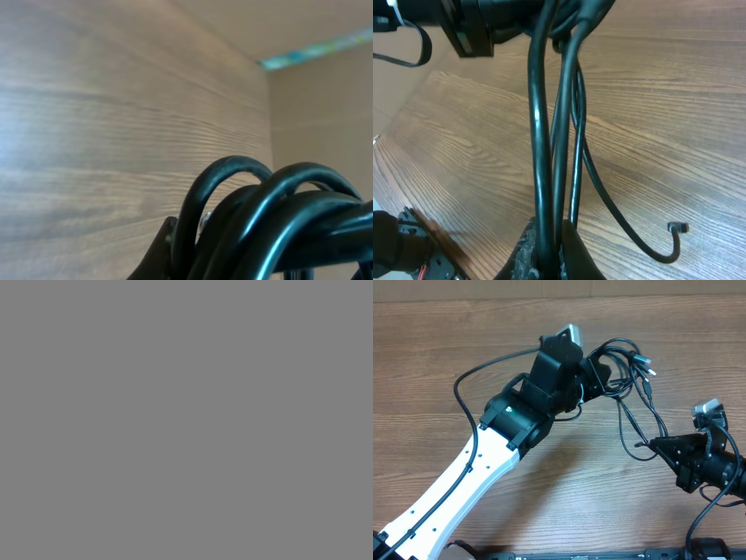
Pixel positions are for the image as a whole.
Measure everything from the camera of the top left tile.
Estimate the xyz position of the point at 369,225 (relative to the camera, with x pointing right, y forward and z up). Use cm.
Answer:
(4.8, 6.5, -2.3)

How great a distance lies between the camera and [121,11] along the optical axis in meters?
0.461

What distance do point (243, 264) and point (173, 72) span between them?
1.678 feet

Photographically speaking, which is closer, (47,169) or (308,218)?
(308,218)

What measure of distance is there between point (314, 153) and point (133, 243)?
0.600 meters

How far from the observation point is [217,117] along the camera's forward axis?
639 millimetres

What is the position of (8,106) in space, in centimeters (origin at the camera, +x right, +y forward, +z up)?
(-21.4, 31.5, 3.9)

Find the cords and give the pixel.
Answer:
(289,212)

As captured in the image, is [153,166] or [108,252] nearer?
[108,252]

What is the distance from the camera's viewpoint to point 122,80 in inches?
17.42

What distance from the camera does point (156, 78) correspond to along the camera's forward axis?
0.504m

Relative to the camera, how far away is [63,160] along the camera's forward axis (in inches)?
13.93

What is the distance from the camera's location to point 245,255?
0.201 ft

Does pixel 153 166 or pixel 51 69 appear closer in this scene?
pixel 51 69

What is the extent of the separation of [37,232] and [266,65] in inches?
32.44

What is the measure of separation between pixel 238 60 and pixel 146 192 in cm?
50.4

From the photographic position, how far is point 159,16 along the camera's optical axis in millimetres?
531

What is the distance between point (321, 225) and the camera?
0.067 meters
